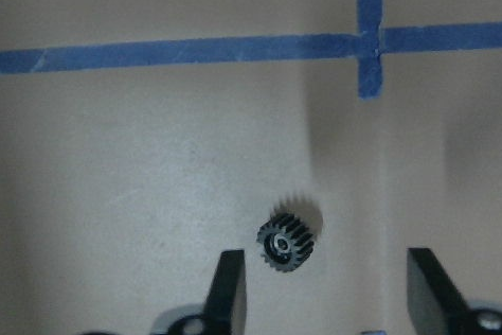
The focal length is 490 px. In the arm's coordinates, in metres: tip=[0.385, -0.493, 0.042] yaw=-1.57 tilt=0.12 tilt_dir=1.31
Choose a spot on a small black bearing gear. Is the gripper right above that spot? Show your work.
Small black bearing gear: pixel (288, 244)
Spot straight below the gripper: (330, 226)
Gap right in the picture ≈ -0.017 m
Gap up in the picture ≈ -0.005 m
Picture right, in the arm's axes = (cos(yaw), sin(yaw)) = (cos(-1.57), sin(-1.57)) = (0.001, -1.000)
Picture up, in the arm's axes = (-sin(yaw), cos(yaw)) = (1.000, 0.001)
Move = gap right × picture right + gap up × picture up = -0.017 × (0.001, -1.000) + (-0.005) × (1.000, 0.001) = (-0.005, 0.017) m
Target = tip + move = (0.385, -0.493) + (-0.005, 0.017) = (0.380, -0.476) m
Distance to move = √((-0.005)² + 0.017²) = 0.018 m
Lined up (within 0.02 m)? 0.018 < 0.02, so yes
